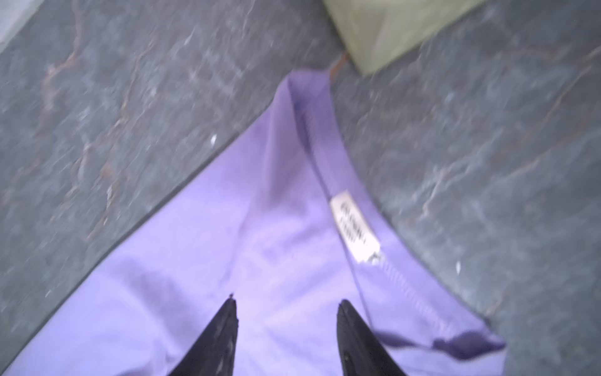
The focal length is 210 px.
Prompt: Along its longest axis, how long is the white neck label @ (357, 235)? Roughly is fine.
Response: roughly 5 centimetres

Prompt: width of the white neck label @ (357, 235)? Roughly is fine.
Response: roughly 2 centimetres

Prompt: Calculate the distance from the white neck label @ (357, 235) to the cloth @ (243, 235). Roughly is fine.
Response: roughly 8 centimetres

